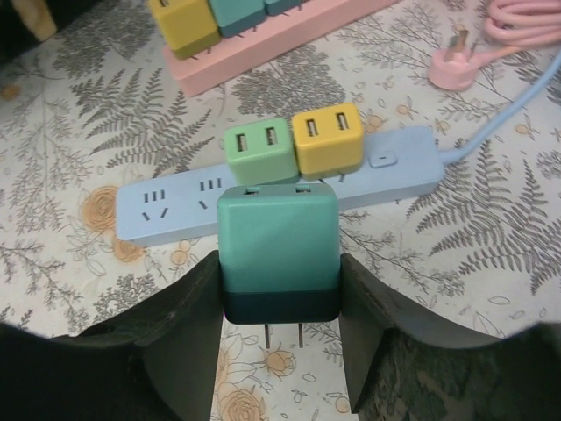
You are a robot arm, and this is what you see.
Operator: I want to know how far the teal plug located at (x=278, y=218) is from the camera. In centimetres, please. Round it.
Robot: 12 cm.
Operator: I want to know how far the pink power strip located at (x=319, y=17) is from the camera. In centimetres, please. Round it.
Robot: 31 cm.
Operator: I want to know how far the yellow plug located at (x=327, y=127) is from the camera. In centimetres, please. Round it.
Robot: 22 cm.
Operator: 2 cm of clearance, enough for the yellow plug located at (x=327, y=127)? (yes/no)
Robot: No.
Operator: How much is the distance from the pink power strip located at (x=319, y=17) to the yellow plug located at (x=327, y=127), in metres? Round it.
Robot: 0.15 m.
